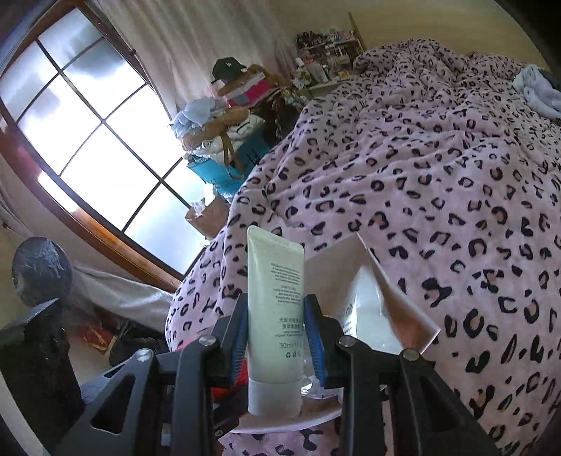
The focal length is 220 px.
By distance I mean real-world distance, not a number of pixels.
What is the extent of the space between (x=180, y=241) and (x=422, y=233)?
54.90 inches

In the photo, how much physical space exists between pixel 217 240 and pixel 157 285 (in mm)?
861

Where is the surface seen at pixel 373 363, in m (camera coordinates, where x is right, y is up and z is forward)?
(0.034, -0.042, 0.062)

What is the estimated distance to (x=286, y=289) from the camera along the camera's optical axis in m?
0.12

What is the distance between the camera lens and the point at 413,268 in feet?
0.88

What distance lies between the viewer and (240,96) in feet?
3.35

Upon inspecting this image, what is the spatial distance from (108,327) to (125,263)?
0.37 meters

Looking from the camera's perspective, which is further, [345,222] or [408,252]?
[345,222]

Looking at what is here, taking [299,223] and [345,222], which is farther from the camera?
[299,223]

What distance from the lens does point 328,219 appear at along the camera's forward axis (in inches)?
15.08

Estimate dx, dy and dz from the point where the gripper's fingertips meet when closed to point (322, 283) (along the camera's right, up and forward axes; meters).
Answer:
(0.035, 0.004, 0.038)

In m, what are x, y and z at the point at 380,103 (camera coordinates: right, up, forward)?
(0.357, 0.478, 0.564)

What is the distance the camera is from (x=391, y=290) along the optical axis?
12.7cm

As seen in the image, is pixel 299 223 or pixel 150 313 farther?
pixel 150 313

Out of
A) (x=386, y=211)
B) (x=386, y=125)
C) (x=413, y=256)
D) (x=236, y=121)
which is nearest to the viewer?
(x=413, y=256)

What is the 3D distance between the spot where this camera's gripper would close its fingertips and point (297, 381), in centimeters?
5.1

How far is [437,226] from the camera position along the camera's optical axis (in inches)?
10.91

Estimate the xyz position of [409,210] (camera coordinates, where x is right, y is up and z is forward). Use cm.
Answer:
(22.7, 5.5, 31.5)

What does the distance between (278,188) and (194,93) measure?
1027 millimetres

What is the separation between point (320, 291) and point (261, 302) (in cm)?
7.4

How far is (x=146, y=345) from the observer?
2.703 ft

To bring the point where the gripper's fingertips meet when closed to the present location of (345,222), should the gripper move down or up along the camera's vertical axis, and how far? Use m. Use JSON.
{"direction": "up", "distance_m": 0.071}

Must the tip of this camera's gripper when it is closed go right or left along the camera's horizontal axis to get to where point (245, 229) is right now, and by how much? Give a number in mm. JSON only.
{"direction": "left", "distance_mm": 69}

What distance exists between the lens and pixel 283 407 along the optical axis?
3.28 inches

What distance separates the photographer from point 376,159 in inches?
16.65

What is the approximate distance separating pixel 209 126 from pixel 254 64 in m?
0.61

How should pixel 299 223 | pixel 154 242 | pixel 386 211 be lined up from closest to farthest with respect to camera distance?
pixel 386 211 → pixel 299 223 → pixel 154 242
